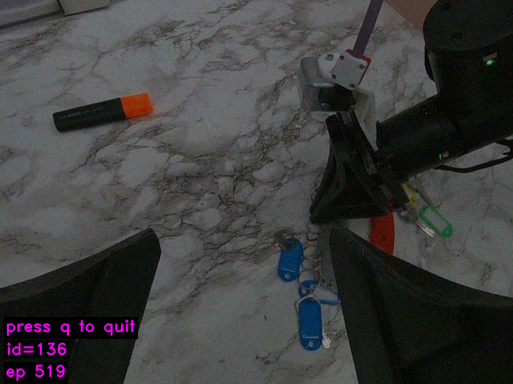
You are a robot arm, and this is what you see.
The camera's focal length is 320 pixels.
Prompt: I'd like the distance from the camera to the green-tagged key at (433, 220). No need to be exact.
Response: About 389 mm.

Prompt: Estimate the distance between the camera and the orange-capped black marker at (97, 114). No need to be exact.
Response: About 350 mm.

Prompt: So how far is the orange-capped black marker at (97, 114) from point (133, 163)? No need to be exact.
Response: About 69 mm.

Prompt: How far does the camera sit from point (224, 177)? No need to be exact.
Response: About 362 mm.

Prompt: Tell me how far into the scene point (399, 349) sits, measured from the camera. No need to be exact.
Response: About 80 mm.

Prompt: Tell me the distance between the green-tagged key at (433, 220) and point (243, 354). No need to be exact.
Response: About 278 mm.

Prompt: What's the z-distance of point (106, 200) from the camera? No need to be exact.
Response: About 325 mm.

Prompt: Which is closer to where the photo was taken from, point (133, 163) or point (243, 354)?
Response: Point (243, 354).

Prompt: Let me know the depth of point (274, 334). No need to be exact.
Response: About 303 mm.

